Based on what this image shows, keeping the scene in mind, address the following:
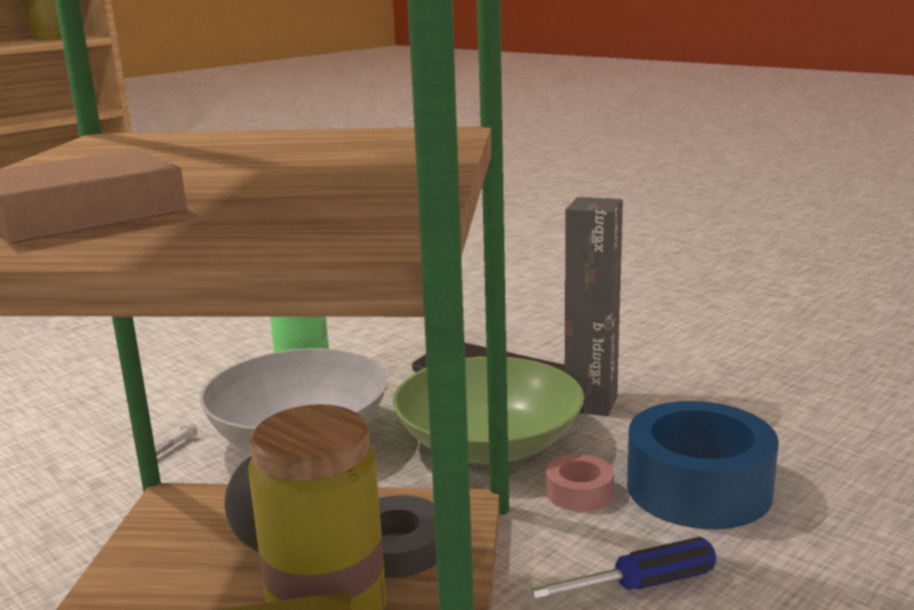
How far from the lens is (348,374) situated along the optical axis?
0.854m

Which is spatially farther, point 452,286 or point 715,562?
point 715,562

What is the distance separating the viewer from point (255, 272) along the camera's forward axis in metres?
0.335

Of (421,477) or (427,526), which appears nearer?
(427,526)

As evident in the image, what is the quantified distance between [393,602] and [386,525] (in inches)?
2.89

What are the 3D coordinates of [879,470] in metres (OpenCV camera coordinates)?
(0.334, 0.131, 0.735)

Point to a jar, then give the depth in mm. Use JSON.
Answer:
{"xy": [317, 506], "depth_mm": 503}

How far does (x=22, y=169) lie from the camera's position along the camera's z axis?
1.377 ft

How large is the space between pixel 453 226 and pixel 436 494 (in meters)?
0.107

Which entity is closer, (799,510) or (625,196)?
(799,510)

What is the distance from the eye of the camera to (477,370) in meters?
0.857

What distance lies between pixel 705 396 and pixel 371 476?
17.32 inches

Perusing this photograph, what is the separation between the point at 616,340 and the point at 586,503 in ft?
0.626

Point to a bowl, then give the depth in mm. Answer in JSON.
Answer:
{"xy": [289, 387], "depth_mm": 861}

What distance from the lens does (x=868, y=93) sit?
251.5cm

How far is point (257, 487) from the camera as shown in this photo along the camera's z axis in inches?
20.17

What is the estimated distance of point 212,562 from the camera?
0.623m

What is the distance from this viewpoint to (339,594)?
1.701 feet

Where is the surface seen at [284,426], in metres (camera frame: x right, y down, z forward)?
(-0.099, 0.069, 0.531)
